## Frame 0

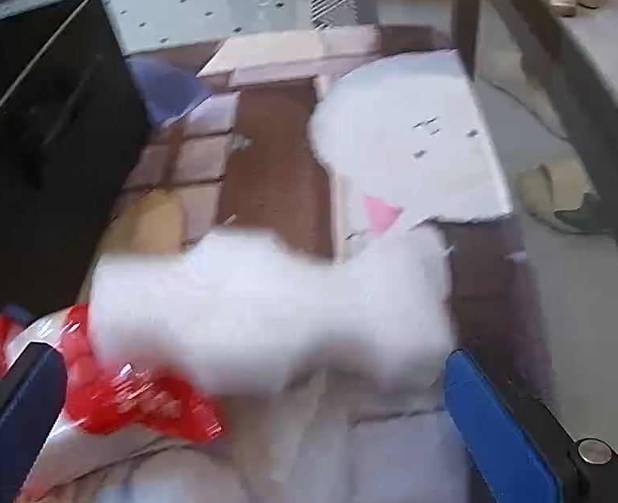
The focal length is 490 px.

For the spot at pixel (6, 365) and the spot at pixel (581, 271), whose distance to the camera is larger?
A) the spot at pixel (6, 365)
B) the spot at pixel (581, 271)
B
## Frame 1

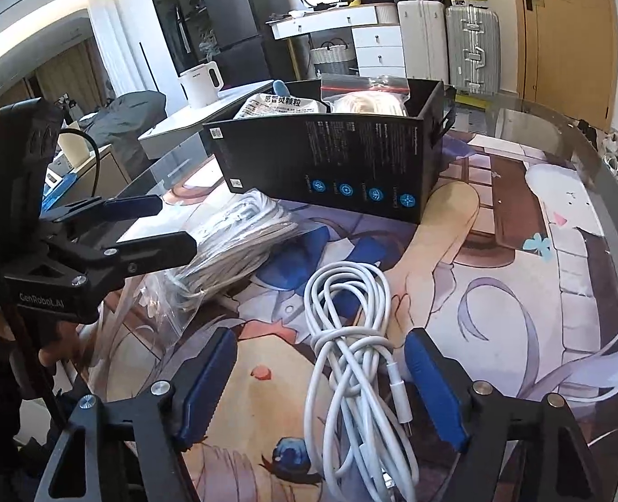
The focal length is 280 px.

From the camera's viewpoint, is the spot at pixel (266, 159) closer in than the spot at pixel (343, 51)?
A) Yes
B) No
A
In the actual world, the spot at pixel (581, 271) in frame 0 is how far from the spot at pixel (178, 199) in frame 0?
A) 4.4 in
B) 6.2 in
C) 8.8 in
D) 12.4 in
B
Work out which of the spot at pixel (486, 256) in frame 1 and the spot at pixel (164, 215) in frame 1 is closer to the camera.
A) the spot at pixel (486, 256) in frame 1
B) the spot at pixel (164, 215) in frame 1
A
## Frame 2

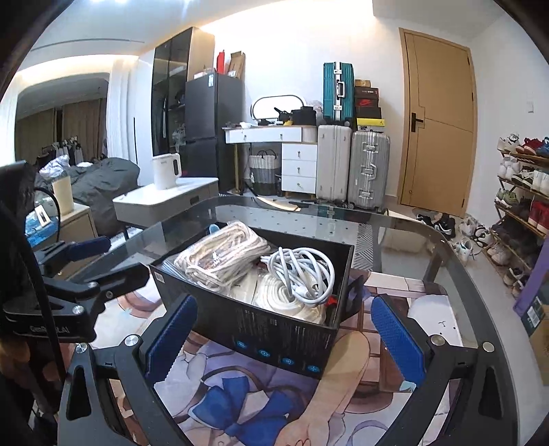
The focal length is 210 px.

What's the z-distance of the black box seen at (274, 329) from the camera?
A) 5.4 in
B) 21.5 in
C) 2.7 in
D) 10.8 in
A
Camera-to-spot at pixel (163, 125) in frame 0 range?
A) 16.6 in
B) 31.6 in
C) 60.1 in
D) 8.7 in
D
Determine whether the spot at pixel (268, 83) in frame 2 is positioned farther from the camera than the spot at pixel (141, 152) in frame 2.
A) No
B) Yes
A
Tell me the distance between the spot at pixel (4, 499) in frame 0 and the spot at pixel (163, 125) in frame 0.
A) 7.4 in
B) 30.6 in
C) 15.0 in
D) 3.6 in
A
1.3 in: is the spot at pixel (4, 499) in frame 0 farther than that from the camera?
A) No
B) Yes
B
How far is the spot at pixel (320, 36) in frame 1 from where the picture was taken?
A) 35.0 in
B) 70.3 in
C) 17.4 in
B
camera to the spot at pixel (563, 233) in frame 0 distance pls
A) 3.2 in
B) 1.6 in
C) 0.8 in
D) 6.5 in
D
